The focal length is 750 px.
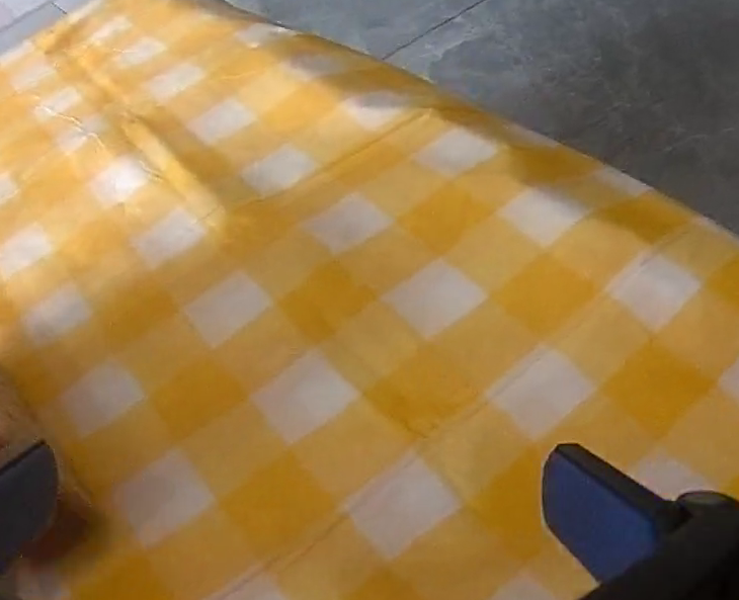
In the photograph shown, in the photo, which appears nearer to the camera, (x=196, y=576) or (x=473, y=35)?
(x=196, y=576)

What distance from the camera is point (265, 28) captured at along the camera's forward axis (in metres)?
0.44

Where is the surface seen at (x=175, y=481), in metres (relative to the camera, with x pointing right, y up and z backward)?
(-0.068, -0.065, -0.258)

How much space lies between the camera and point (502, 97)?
3.347 feet

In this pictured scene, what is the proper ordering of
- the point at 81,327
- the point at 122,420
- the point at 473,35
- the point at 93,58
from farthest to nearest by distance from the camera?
the point at 473,35, the point at 93,58, the point at 81,327, the point at 122,420

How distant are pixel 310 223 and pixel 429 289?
0.216ft

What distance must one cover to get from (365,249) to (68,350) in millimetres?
133

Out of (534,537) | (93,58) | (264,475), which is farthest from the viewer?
(93,58)

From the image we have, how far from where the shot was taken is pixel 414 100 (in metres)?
0.37

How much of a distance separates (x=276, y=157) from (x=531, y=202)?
12.5 centimetres

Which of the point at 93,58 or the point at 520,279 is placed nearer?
the point at 520,279

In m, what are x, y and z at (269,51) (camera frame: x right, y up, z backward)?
(-0.056, 0.143, -0.417)

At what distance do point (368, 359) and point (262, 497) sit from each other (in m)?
0.06

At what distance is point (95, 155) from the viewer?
1.257 feet

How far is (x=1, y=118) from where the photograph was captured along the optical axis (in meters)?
0.44

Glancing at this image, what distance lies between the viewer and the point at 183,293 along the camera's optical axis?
313 mm

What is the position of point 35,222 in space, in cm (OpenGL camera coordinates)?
(-17.0, 3.9, -36.1)

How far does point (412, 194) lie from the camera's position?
326mm

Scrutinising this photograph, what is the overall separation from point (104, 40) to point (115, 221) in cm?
19.0

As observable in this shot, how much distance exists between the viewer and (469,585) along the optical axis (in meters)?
0.22

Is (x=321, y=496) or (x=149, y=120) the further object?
(x=149, y=120)

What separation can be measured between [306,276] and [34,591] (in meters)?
0.16

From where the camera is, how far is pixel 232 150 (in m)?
0.37
